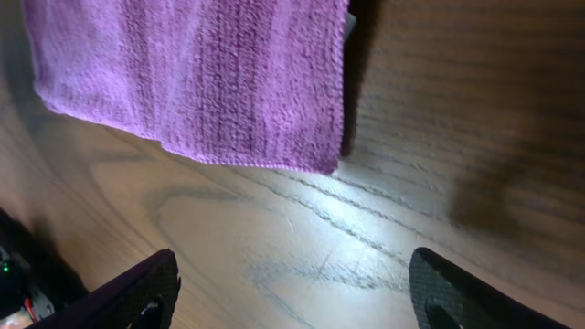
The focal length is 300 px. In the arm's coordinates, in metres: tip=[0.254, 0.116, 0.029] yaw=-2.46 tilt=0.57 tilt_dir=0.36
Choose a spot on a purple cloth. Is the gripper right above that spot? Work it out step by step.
Purple cloth: at (207, 74)
Spot straight below the gripper: (342, 220)
Gap right in the picture ≈ -0.058 m
Gap up in the picture ≈ 0.062 m
Picture right, in the arm's axes = (cos(yaw), sin(yaw)) = (cos(-2.46), sin(-2.46)) = (-0.777, -0.630)
Picture up, in the arm's axes = (-sin(yaw), cos(yaw)) = (0.630, -0.777)
Move = gap right · picture right + gap up · picture up = -0.058 · (-0.777, -0.630) + 0.062 · (0.630, -0.777) = (0.084, -0.012) m
New position = tip + move = (0.254, 0.116) + (0.084, -0.012) = (0.338, 0.104) m
Distance to move = √(0.084² + (-0.012)²) = 0.085 m
Lined up (within 0.02 m)? 0.085 ≥ 0.02, so no
